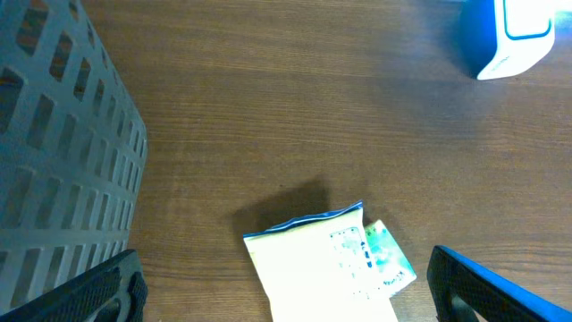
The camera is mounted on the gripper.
1. Tell me the gap between the fingertips and the grey slotted basket at column 74, row 133.
(A) 0.29 m
(B) 0.17 m
B
